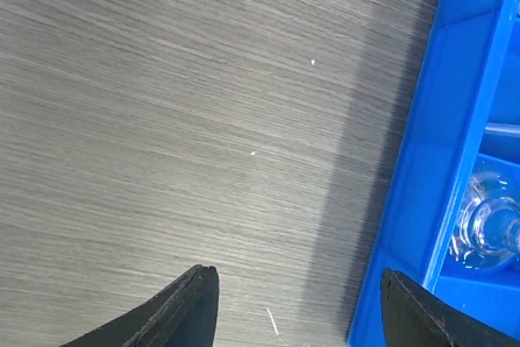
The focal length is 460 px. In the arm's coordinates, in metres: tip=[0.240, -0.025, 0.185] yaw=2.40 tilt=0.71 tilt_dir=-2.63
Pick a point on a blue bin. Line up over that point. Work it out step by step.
Blue bin: at (494, 66)
Where the gripper would land: (233, 194)
Offset right in the picture: about 0.135 m
Offset up in the picture: about 0.079 m
Picture right, in the arm's axes = (cos(yaw), sin(yaw)) = (cos(2.40), sin(2.40)) = (-0.737, 0.675)
Picture up, in the arm's axes = (-sin(yaw), cos(yaw)) = (-0.675, -0.737)
Move = offset right * picture right + offset up * picture up = 0.135 * (-0.737, 0.675) + 0.079 * (-0.675, -0.737) = (-0.153, 0.033) m
Goal = tip + move = (0.240, -0.025) + (-0.153, 0.033) = (0.087, 0.008) m
Length of the move = sqrt((-0.153)^2 + 0.033^2) = 0.157 m
Already lined up (within 0.02 m)? 0.157 >= 0.02, so no
